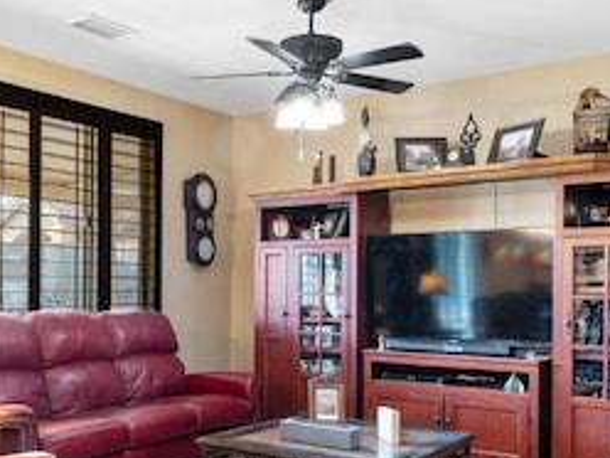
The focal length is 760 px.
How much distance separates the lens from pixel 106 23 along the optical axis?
14.8 ft

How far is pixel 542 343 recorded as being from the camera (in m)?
5.14

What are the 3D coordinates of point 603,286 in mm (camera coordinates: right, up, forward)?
(1763, -369, 4912)

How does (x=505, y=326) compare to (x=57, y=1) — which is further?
(x=505, y=326)

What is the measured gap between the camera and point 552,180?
5.32 meters

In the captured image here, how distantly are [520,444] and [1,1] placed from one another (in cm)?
406

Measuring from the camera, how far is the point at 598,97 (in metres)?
5.14

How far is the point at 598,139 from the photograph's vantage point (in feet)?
16.6

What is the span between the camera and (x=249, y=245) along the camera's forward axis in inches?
272

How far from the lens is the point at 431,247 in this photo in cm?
554

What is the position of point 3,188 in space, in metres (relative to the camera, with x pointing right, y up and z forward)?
(-2.03, 0.27, 4.90)

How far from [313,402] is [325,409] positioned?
75mm

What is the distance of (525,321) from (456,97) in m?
1.76

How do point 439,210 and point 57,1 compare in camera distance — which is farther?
point 439,210

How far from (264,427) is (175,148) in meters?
2.93

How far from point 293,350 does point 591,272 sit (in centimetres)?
213

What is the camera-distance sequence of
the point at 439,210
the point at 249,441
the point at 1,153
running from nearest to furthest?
1. the point at 249,441
2. the point at 1,153
3. the point at 439,210

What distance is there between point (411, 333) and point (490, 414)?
0.83 m

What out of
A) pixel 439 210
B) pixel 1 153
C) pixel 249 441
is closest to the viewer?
pixel 249 441

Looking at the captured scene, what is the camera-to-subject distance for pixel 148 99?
6072 mm

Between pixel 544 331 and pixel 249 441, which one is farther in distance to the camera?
pixel 544 331

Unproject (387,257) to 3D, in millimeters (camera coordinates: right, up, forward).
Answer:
(567, -220, 5700)

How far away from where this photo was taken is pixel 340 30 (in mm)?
4802
